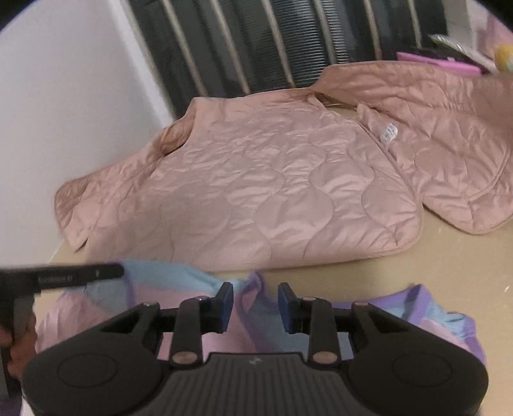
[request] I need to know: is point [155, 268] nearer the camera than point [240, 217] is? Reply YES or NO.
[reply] YES
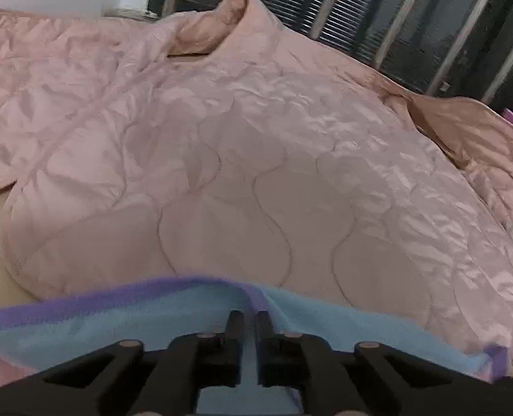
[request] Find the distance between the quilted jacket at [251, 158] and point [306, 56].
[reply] 356 mm
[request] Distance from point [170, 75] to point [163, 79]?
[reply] 26 mm
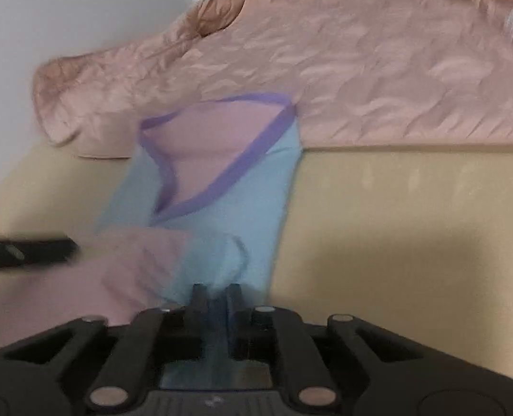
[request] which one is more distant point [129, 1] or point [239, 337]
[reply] point [129, 1]
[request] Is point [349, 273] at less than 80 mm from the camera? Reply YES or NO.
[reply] NO
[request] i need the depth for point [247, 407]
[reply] 54 mm
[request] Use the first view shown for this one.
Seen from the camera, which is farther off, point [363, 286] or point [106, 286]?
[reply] point [106, 286]
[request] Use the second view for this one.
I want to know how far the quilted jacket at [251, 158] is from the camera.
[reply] 293 mm
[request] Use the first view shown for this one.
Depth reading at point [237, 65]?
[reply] 552 mm
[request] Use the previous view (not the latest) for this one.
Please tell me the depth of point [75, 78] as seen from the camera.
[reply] 296 mm
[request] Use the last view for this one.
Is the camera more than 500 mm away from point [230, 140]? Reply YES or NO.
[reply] NO
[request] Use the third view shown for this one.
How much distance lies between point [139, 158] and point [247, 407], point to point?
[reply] 285 mm
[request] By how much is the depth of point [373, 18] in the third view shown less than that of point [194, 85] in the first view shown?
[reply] 220 mm
